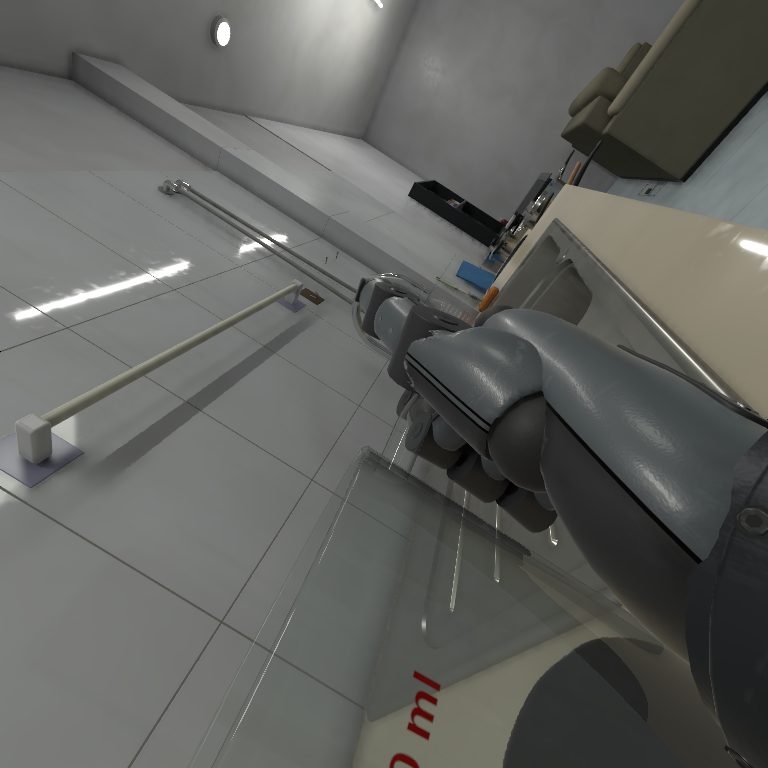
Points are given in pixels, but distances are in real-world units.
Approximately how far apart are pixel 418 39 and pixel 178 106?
11.578 feet

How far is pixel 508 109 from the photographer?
395.2 cm

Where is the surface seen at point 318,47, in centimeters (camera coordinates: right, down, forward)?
(-48.6, -249.7, 278.3)

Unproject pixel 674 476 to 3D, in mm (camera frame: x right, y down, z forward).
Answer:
(41, 13, 54)

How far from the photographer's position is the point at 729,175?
2019 millimetres

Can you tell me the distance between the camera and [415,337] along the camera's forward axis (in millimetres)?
112

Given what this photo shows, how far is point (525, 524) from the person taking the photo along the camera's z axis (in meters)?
0.130

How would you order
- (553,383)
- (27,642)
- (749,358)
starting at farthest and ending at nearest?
(27,642), (749,358), (553,383)

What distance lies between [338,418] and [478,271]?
5.936 feet

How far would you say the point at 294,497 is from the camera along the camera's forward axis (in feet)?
2.039

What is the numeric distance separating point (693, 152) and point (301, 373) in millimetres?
2988

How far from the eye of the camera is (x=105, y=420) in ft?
1.856

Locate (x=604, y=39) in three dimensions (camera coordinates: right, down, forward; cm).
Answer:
(206.4, -322.5, 351.2)

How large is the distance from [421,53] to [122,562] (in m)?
5.114

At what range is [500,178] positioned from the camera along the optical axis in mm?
4264

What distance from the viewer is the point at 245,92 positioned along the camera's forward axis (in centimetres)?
238.7

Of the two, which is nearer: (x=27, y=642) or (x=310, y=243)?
(x=27, y=642)

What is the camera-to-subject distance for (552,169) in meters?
4.091

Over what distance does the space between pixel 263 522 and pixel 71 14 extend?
2035mm

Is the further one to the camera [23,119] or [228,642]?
[23,119]

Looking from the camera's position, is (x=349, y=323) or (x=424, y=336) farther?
(x=349, y=323)

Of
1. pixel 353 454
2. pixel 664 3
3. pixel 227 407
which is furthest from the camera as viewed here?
pixel 664 3

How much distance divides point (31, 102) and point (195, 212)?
658mm
